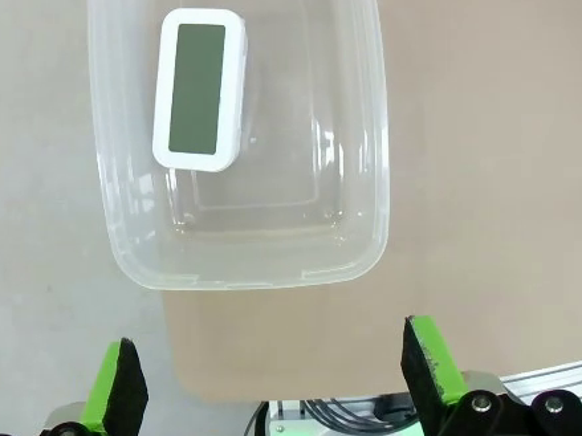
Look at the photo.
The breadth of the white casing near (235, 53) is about seven centimetres.
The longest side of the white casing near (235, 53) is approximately fourteen centimetres.
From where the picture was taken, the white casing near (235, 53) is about thirty-eight centimetres away.
